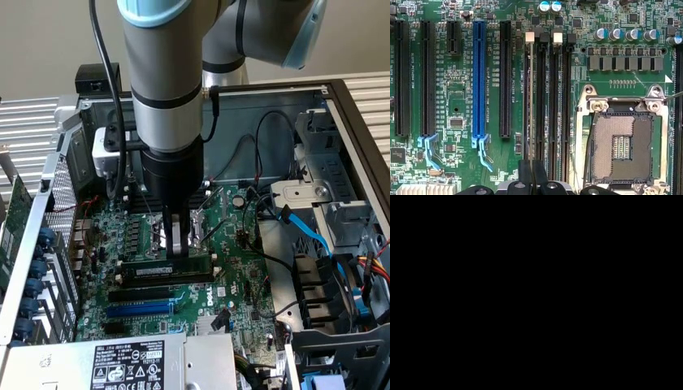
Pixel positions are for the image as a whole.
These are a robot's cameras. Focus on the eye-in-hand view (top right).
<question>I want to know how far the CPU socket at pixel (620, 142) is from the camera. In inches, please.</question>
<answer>The depth is 7.5 in.</answer>
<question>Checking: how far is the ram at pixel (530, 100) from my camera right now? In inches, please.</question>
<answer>Somewhere near 7.4 in.</answer>
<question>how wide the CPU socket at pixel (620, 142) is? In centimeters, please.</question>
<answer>I'd say 5.4 cm.</answer>
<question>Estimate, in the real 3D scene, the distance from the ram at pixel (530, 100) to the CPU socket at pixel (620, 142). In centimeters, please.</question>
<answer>8.3 cm or so.</answer>
